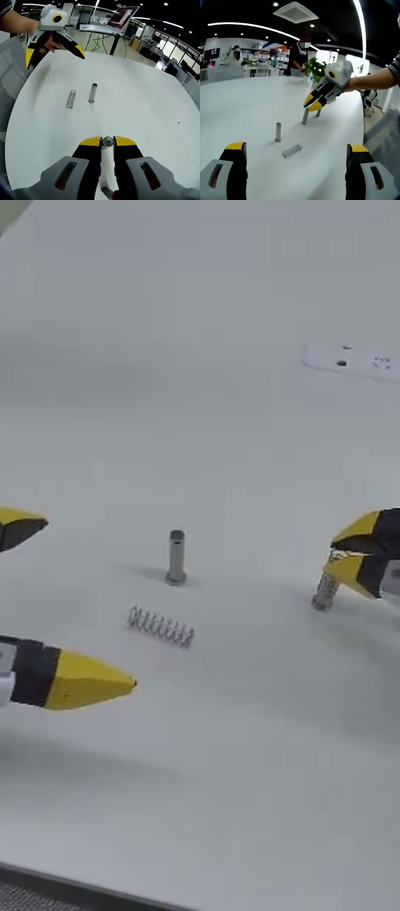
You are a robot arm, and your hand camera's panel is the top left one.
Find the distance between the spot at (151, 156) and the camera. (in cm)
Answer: 15.7 centimetres from the camera.
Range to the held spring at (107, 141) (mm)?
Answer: Its depth is about 121 millimetres.
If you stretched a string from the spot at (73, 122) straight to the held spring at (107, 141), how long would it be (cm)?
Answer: Around 9.3 centimetres.
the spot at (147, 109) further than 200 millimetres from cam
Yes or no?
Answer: Yes
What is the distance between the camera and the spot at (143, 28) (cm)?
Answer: Its depth is about 359.6 centimetres.
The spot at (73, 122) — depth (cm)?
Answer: It's roughly 18.2 centimetres from the lens.
